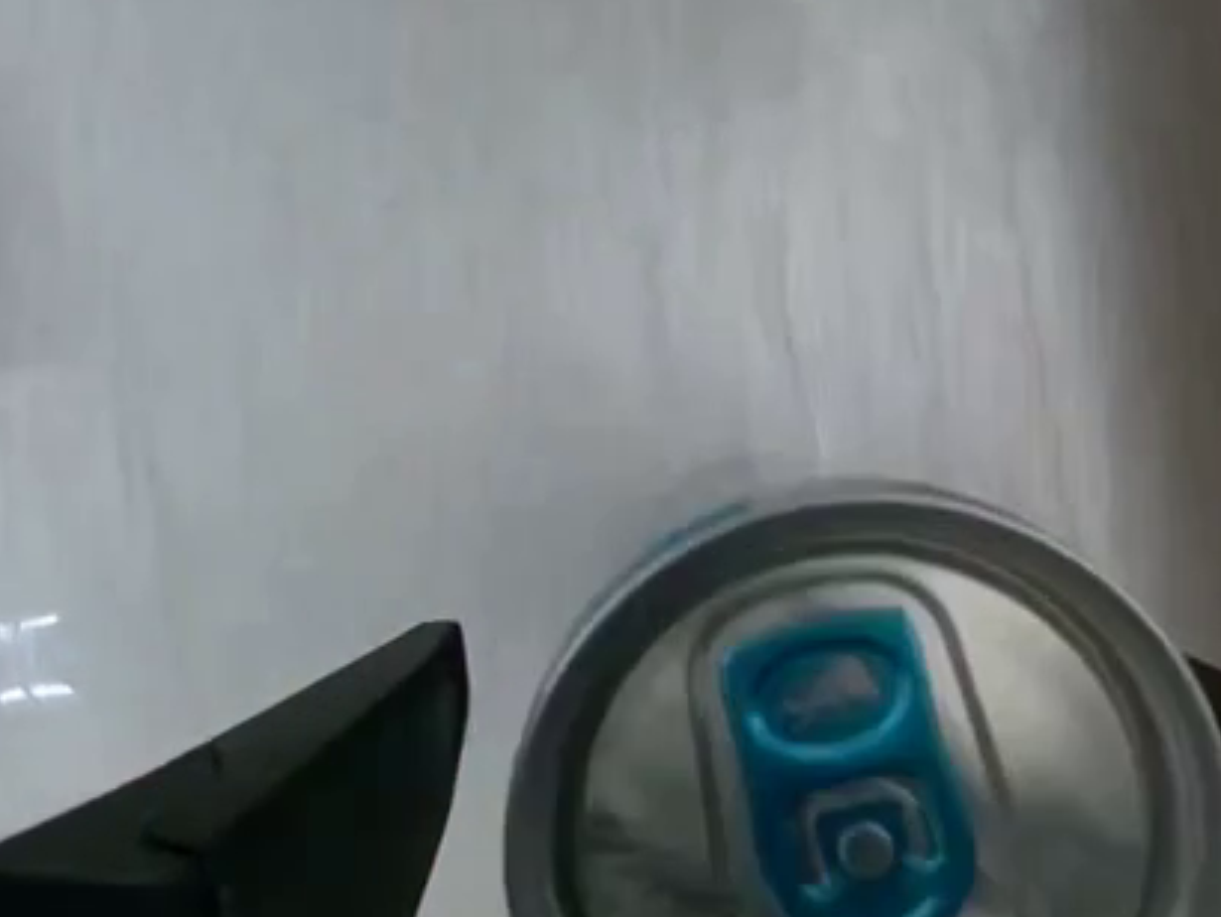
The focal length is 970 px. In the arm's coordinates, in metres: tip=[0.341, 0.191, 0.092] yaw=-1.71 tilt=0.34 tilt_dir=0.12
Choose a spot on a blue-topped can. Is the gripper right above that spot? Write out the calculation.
Blue-topped can: pixel (877, 823)
Where the gripper would land: (779, 678)
Offset right in the picture ≈ 0.006 m
Offset up in the picture ≈ -0.003 m
Picture right, in the arm's axes = (cos(yaw), sin(yaw)) = (cos(-1.71), sin(-1.71)) = (-0.139, -0.990)
Picture up, in the arm's axes = (-sin(yaw), cos(yaw)) = (0.990, -0.139)
Move = offset right * picture right + offset up * picture up = 0.006 * (-0.139, -0.990) + (-0.003) * (0.990, -0.139) = (-0.004, -0.006) m
New position = tip + move = (0.341, 0.191) + (-0.004, -0.006) = (0.337, 0.185) m
Length of the move = sqrt((-0.004)^2 + (-0.006)^2) = 0.007 m
Lined up (within 0.02 m)? 0.007 < 0.02, so yes
